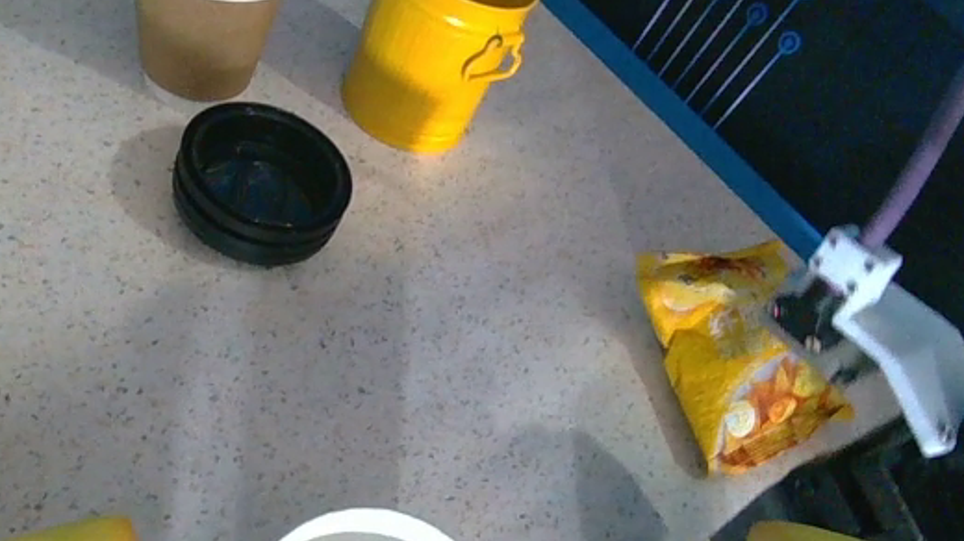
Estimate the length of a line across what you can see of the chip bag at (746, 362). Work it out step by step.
Real size ≈ 12.3 cm
Opposite edges: (700, 254), (783, 449)
Apparent size = √((783 − 700)² + (449 − 254)²) = 212 px
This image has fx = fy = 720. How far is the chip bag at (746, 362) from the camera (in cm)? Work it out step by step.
Distance = focal length × real size / apparent size = 720 × 12.3 / 212 = 41.8 cm
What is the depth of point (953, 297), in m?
0.56
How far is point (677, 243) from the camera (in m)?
0.52
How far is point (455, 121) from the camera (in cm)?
46.8
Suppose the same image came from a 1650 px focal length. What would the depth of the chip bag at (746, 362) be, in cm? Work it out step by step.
Distance = focal length × real size / apparent size = 1650 × 12.3 / 212 = 95.7 cm
